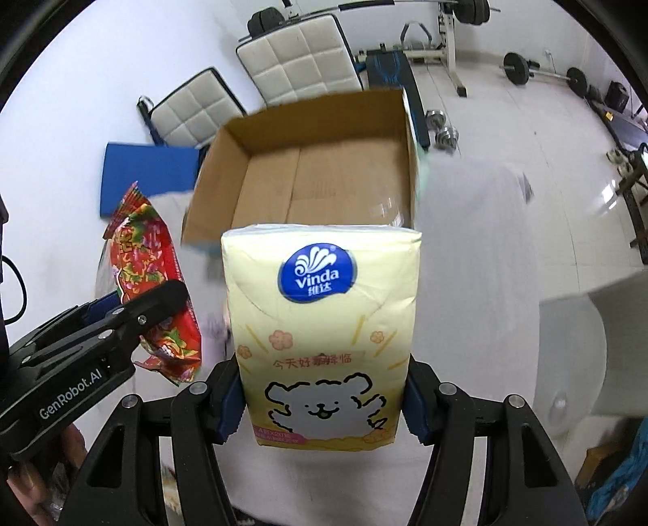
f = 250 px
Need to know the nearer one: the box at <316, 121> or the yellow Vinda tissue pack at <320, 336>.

yellow Vinda tissue pack

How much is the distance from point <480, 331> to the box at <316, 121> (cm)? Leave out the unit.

39.4

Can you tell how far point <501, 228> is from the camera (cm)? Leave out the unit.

27.7

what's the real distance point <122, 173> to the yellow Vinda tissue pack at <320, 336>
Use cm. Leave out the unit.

95.0

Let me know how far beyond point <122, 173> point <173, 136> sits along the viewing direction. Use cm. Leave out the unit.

19.2

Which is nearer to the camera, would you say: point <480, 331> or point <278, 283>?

point <278, 283>

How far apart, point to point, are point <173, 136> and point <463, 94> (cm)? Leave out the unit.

161.3

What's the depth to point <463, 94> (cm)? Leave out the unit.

107.3

